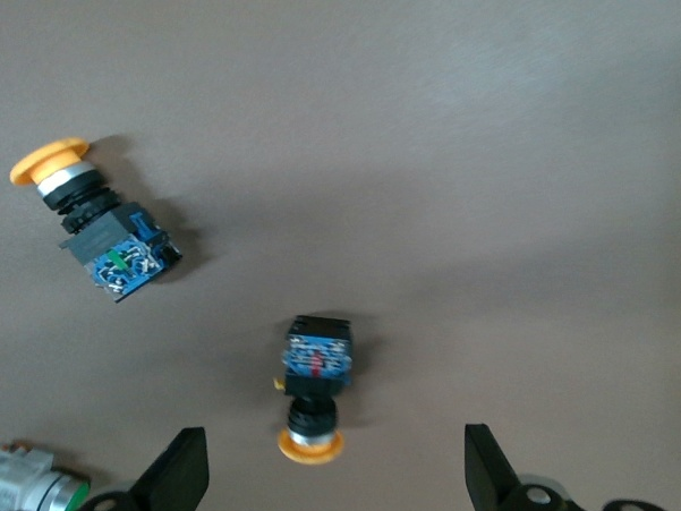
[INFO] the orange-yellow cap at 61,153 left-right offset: 5.4 in left
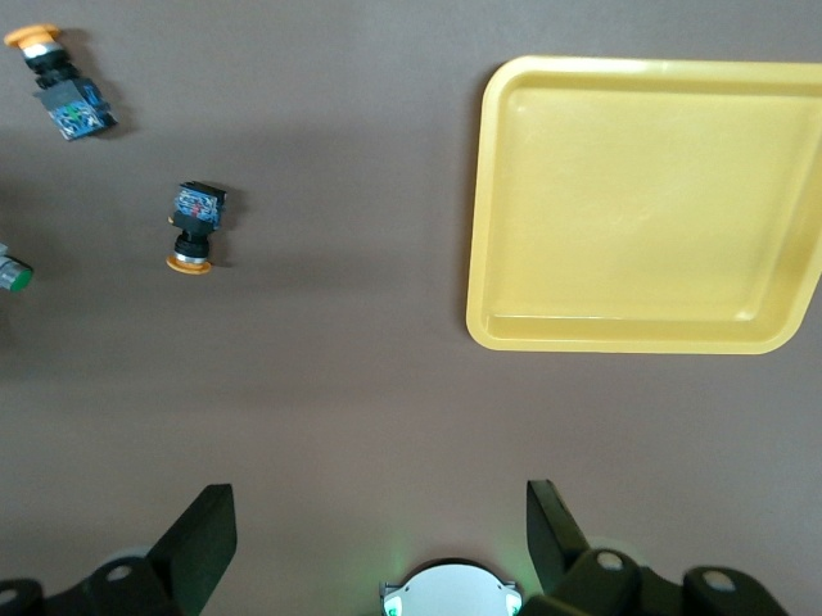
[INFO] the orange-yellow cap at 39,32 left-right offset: 10.6 in left
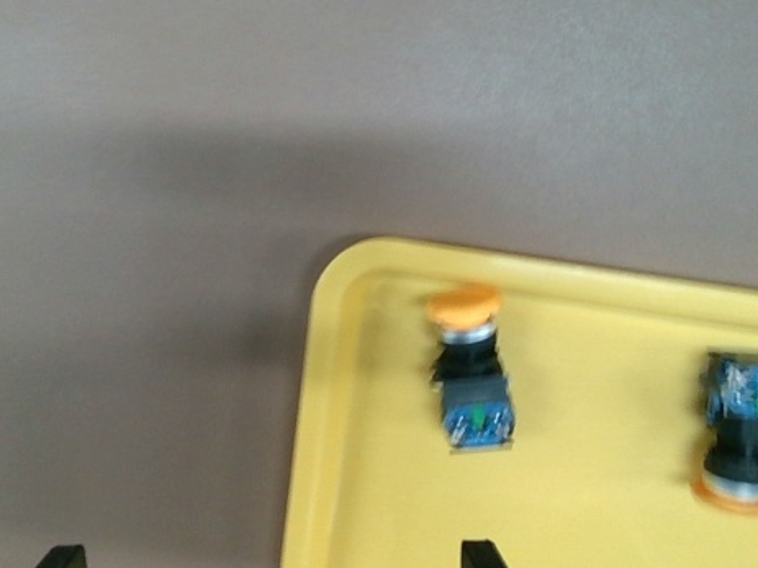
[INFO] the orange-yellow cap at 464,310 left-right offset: 3.3 in right
